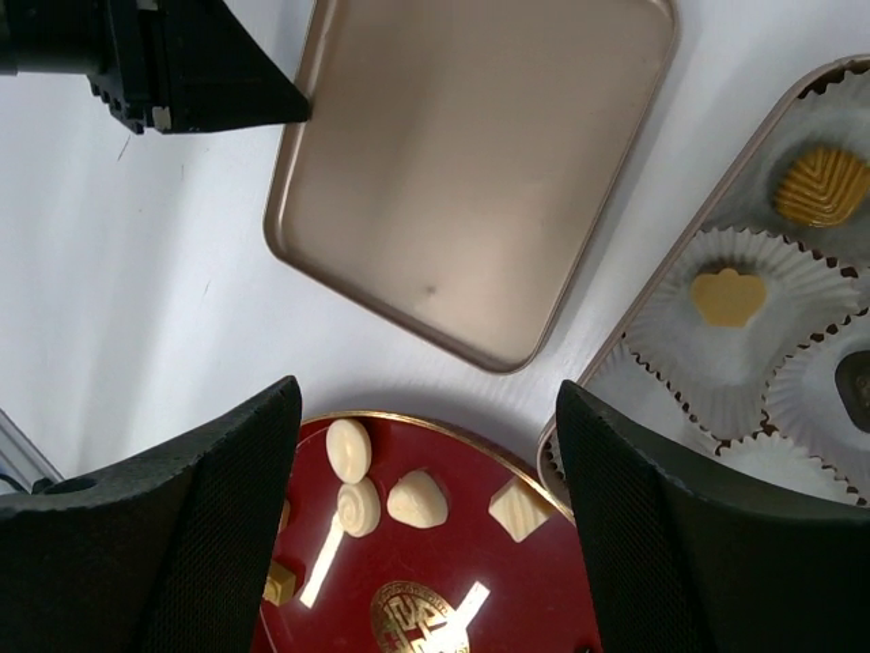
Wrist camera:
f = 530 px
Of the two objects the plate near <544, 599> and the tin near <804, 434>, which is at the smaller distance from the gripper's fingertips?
tin
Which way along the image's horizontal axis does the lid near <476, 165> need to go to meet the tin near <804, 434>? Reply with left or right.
right
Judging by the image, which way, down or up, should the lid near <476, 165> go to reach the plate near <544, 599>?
down
